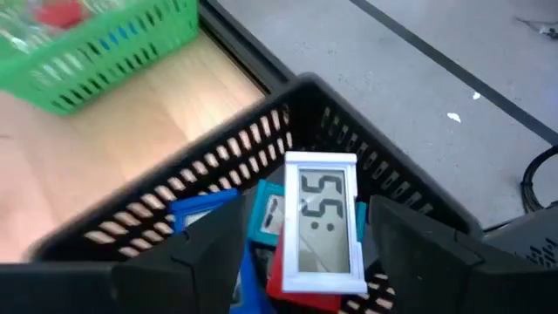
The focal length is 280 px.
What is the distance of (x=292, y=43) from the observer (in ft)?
4.557

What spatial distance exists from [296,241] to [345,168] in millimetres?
42

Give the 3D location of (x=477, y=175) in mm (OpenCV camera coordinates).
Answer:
(745, 66, 1057)

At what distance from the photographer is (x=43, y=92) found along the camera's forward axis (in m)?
0.186

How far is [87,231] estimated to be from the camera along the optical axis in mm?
123

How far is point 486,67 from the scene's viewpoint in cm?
130.9

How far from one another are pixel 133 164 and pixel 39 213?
0.205 ft

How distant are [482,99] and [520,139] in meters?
0.220

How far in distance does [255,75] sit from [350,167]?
11.3 cm

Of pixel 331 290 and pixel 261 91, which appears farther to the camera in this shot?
pixel 261 91

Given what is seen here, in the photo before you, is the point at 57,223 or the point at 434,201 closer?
the point at 434,201

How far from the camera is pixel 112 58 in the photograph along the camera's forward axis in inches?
7.89

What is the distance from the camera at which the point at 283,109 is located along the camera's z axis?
15.4 cm

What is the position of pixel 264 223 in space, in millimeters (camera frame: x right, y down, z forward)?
(-8, 34, 145)

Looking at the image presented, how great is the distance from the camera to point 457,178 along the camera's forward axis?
1053 mm

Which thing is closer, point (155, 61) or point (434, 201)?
point (434, 201)

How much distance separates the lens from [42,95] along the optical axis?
7.38 inches
